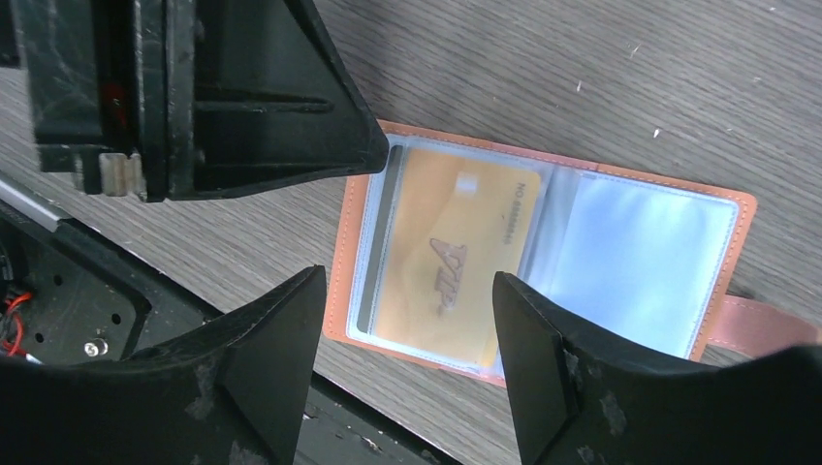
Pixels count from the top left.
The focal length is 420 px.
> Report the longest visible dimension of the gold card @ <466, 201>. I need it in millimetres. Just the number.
86
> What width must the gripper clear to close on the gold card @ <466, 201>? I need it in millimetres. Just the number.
58
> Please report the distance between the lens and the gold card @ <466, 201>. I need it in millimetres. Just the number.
174
